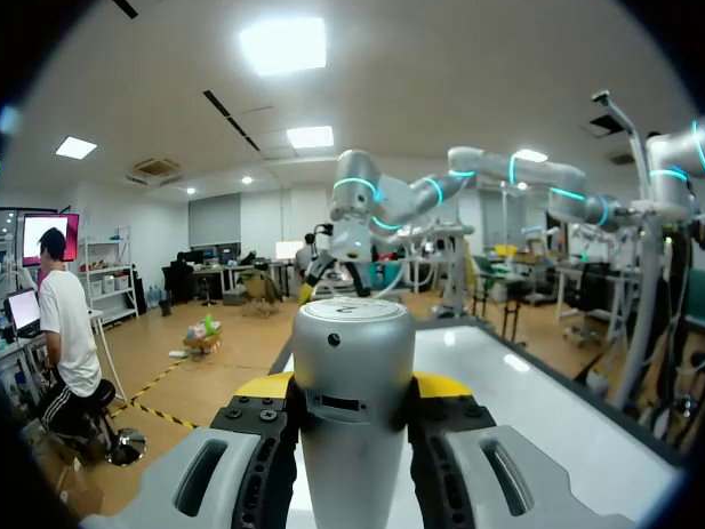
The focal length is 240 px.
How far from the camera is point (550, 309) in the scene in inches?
115.95

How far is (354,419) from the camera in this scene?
0.07 m

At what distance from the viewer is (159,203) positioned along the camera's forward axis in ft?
13.29

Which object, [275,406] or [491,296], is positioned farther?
[491,296]

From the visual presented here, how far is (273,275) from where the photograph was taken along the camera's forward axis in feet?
15.86

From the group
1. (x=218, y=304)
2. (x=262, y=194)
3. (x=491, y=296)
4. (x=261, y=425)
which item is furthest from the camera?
(x=262, y=194)

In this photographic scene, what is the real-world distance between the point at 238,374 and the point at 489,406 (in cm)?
210.2

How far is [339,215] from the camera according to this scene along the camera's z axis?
513 millimetres

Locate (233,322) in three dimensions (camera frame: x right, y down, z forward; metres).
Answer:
(-1.788, 0.864, 3.255)

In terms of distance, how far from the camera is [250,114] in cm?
220.9

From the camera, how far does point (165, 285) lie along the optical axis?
4202 mm

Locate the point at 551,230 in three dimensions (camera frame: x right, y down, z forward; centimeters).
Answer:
(437.9, -79.5, 398.4)

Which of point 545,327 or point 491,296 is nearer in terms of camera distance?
point 545,327

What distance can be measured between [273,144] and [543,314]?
4779 mm

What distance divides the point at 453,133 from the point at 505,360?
131.60 inches

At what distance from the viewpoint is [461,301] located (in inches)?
89.75

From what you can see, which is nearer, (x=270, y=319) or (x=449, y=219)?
(x=449, y=219)

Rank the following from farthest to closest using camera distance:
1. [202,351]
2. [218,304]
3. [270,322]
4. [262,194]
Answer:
1. [262,194]
2. [218,304]
3. [270,322]
4. [202,351]

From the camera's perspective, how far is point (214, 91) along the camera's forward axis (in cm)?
159.2

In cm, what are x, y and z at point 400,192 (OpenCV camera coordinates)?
(11.7, -17.8, 57.0)

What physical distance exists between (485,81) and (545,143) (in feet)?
6.26

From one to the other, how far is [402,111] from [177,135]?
111.24 inches

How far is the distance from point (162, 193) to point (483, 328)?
5878 mm
